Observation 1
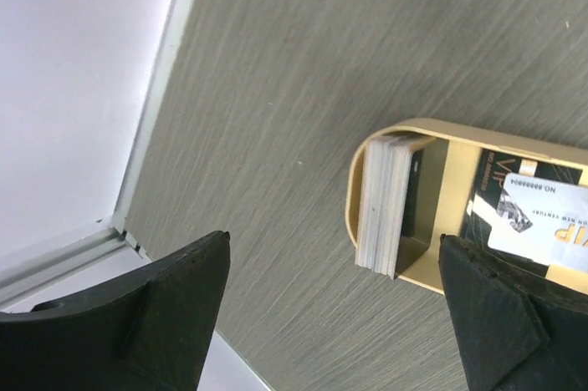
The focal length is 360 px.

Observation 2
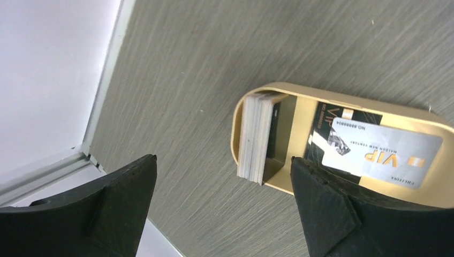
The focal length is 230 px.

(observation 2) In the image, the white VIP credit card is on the right.
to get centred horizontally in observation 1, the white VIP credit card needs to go left.
